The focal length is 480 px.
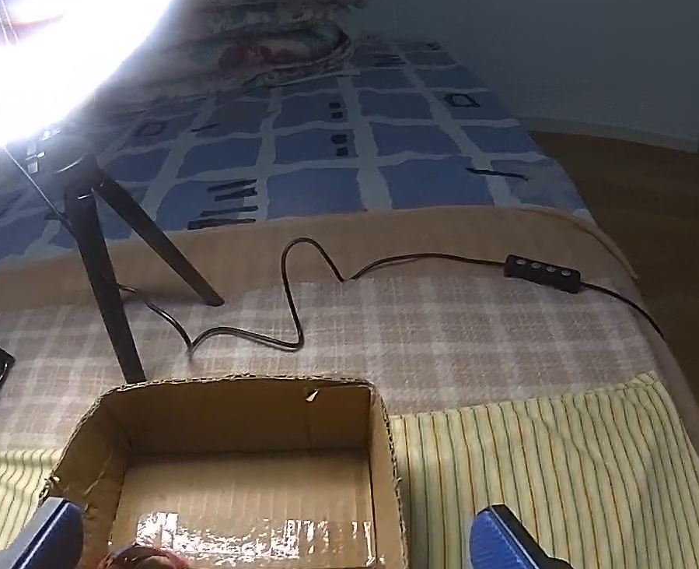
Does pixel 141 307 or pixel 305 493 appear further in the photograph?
pixel 141 307

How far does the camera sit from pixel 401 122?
75.7cm

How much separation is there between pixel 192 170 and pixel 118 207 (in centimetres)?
37.2

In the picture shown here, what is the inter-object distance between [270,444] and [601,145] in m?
1.704

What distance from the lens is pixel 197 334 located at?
1.234ft

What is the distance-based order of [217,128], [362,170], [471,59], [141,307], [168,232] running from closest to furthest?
[141,307] < [168,232] < [362,170] < [217,128] < [471,59]

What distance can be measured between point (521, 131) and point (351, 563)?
70.6 centimetres

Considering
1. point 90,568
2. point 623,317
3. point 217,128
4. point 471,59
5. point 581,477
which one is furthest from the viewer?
point 471,59

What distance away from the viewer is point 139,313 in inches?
15.79

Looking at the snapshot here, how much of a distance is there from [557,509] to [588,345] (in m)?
0.146

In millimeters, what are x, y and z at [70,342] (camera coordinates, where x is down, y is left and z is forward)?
(46, 249, 376)

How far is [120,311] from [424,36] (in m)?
1.405

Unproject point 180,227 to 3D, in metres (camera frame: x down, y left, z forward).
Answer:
(-0.071, 0.195, 0.538)

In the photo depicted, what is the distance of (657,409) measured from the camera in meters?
0.282

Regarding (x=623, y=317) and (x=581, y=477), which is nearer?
(x=581, y=477)

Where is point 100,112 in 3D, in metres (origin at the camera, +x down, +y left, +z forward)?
(-0.422, 0.550, 0.952)

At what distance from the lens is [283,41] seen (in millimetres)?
922

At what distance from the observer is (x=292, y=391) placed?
252 mm

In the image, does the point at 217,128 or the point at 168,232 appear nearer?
the point at 168,232

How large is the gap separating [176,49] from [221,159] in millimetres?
431

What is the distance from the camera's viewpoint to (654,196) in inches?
49.58

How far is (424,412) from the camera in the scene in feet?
0.987

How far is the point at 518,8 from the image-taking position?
4.291ft
